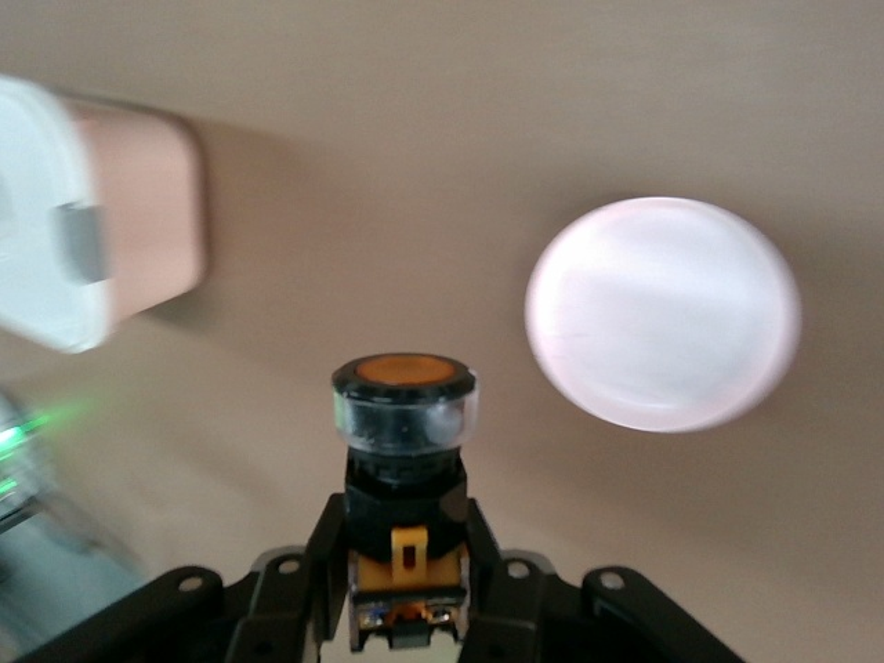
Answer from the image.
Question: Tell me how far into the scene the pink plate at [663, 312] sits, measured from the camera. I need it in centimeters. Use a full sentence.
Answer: The pink plate at [663, 312] has a depth from the camera of 40.5 cm.

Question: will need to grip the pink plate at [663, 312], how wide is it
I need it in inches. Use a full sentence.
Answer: The physical width of the pink plate at [663, 312] comes out to 7.6 in.

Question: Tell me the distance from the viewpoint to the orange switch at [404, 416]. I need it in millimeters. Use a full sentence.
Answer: Looking through the camera, the orange switch at [404, 416] is about 125 mm away.

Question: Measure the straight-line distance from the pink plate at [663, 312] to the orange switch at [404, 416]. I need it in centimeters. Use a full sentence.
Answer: The estimated distance from the orange switch at [404, 416] to the pink plate at [663, 312] is 33.2 cm.

